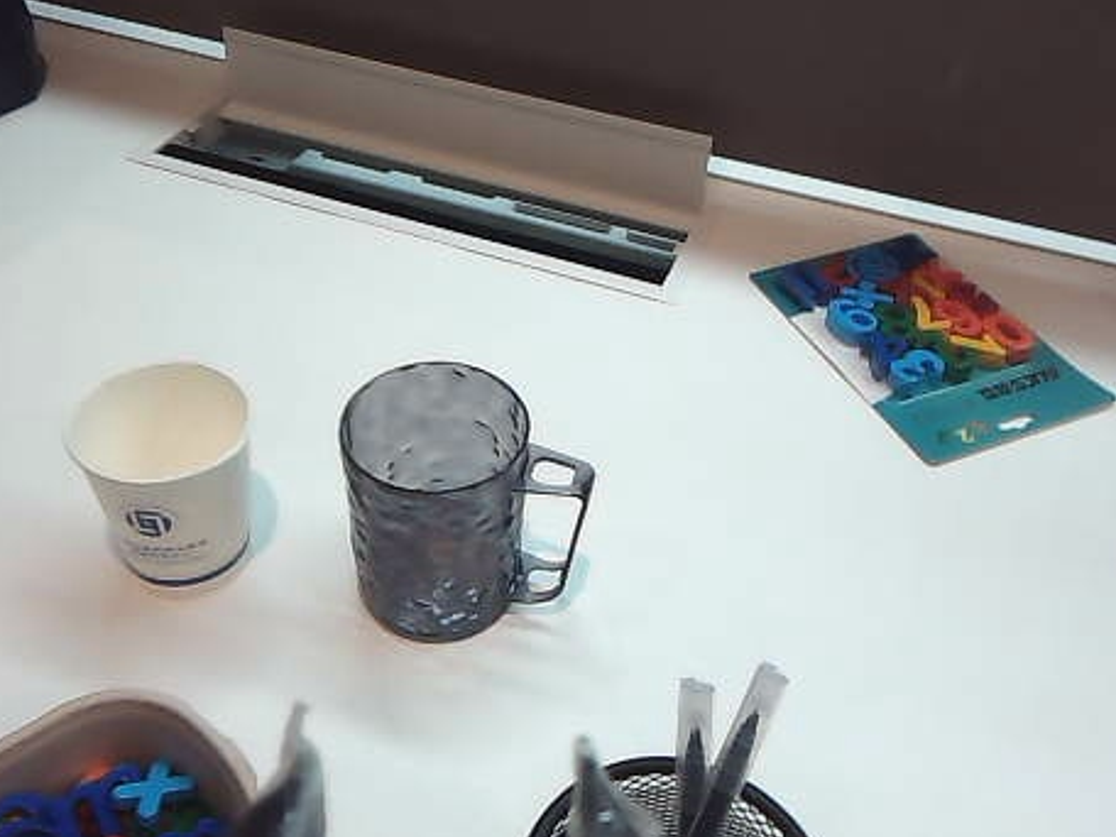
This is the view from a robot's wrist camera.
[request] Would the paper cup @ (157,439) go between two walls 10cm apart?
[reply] yes
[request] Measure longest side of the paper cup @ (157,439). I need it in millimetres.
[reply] 94mm
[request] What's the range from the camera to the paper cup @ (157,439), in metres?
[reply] 0.498m
